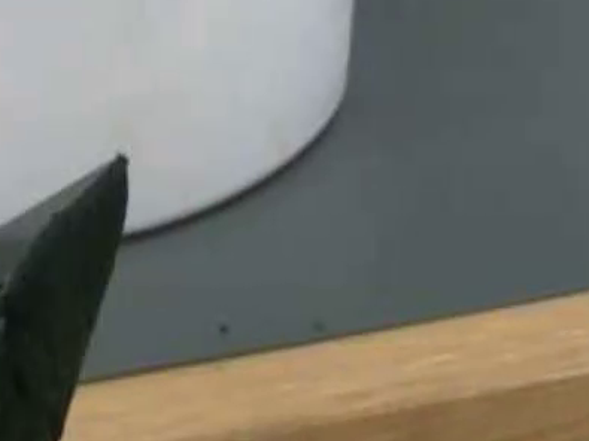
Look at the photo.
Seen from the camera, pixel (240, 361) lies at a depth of 21.9 cm.
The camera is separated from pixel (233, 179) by 28.0 cm.
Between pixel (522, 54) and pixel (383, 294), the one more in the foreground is pixel (383, 294).
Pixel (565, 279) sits 22.2 cm from the camera.
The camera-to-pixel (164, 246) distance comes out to 26.8 cm.
